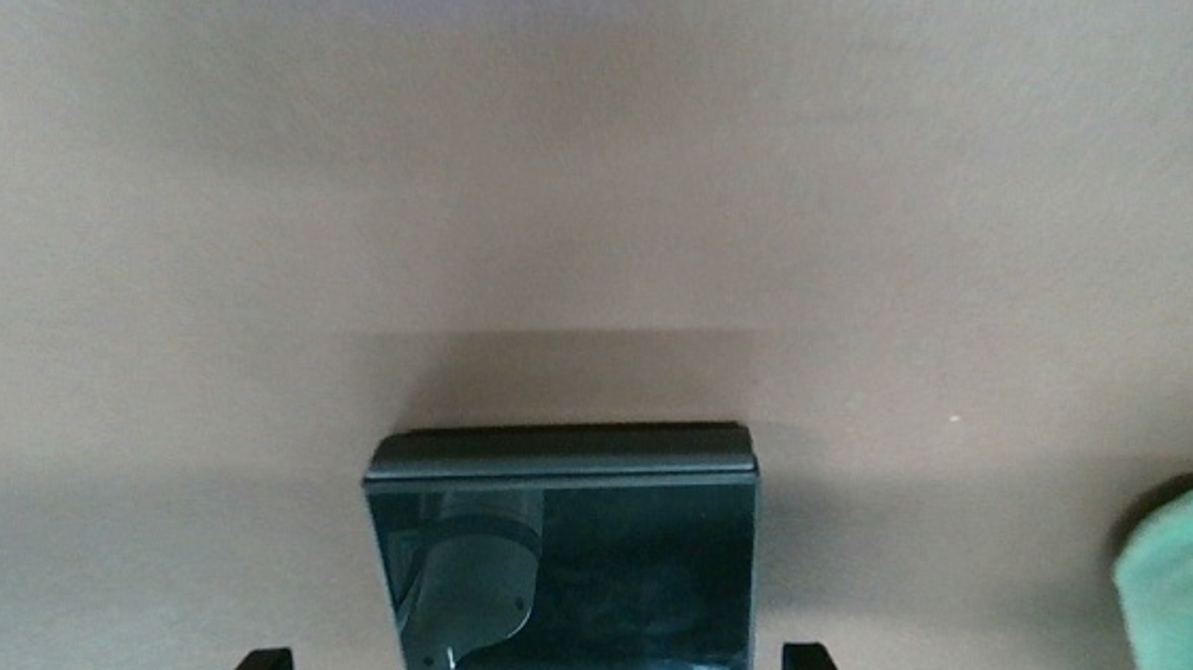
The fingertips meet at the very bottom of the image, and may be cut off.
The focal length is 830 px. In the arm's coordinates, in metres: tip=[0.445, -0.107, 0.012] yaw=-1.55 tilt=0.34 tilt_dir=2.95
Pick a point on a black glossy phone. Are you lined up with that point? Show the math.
Black glossy phone: pixel (568, 592)
Spot straight below the gripper: (539, 660)
Error right in the image ≈ 0.006 m
Error up in the image ≈ 0.019 m
Image right, in the arm's axes = (cos(yaw), sin(yaw)) = (cos(-1.55), sin(-1.55)) = (0.021, -1.000)
Image up, in the arm's axes = (-sin(yaw), cos(yaw)) = (1.000, 0.021)
Move = error right × image right + error up × image up = 0.006 × (0.021, -1.000) + 0.019 × (1.000, 0.021) = (0.019, -0.006) m
New position = tip + move = (0.445, -0.107) + (0.019, -0.006) = (0.464, -0.113) m
Length of the move = √(0.019² + (-0.006)²) = 0.01992 m
Lined up (within 0.02 m)? 0.01992 < 0.02, so yes
